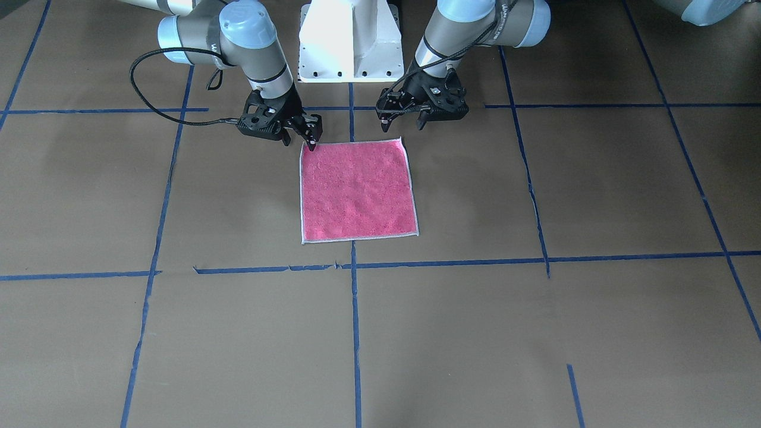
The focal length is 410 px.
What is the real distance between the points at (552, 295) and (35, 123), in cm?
119.4
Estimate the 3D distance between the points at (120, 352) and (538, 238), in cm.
85.2
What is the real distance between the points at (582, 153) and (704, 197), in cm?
28.4
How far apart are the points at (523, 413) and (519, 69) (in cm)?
81.6
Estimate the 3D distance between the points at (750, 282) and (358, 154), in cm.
86.8
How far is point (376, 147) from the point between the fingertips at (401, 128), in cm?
10.5
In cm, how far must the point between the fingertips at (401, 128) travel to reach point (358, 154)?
12.6
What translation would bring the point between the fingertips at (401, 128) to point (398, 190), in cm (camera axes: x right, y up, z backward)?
-0.3, -12.6, -5.2
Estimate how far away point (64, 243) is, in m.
0.83
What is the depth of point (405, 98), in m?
0.76
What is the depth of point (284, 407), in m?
0.73
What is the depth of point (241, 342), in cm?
76.8
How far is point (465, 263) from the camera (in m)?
0.85
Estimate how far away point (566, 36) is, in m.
1.13
